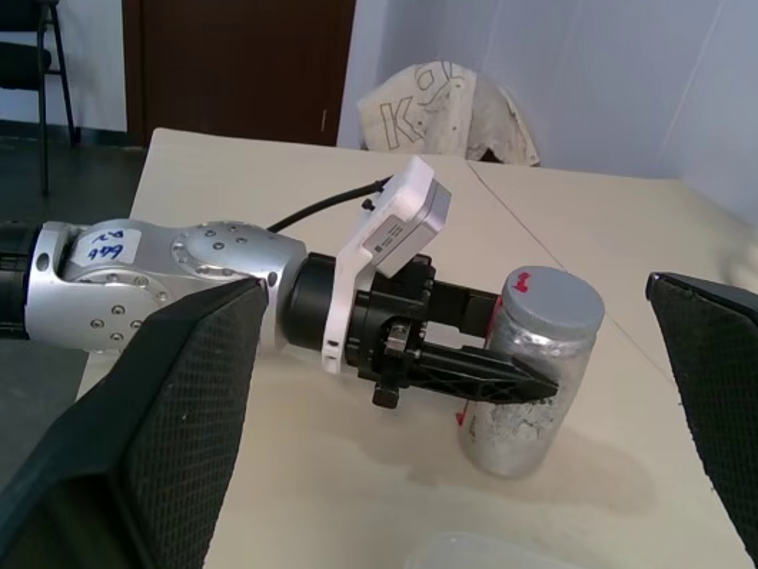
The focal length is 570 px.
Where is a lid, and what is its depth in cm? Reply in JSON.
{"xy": [558, 306], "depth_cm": 26.9}
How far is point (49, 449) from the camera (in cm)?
5.5
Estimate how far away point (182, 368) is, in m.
0.068
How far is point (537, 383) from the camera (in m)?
0.268
